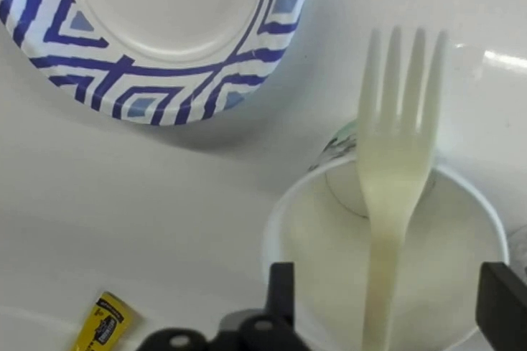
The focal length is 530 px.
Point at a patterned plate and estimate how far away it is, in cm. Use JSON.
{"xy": [139, 81], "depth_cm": 26.5}
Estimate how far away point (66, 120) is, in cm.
30.4
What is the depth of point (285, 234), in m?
0.204
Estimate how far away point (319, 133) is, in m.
0.287
